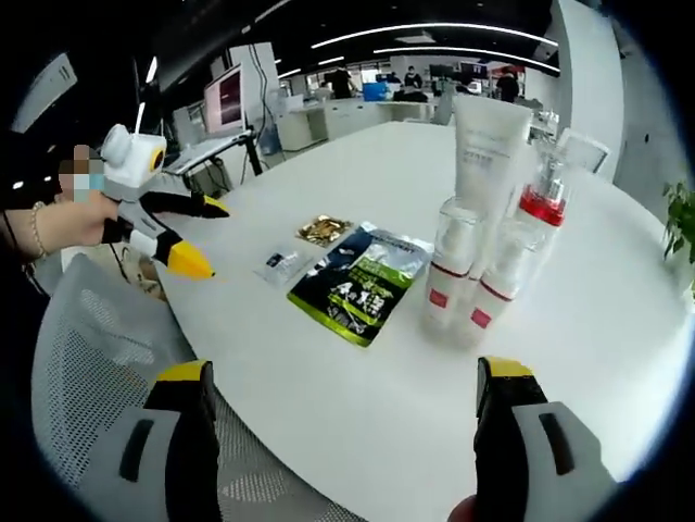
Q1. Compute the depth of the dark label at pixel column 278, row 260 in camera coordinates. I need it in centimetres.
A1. 31.0

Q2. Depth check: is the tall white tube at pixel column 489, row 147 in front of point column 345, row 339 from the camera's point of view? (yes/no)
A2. yes

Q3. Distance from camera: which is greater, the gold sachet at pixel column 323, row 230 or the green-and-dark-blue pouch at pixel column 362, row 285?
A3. gold sachet

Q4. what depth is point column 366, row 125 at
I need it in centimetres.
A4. 237.2

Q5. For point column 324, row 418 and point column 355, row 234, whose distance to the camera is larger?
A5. point column 355, row 234

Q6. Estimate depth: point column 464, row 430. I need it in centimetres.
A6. 12.6

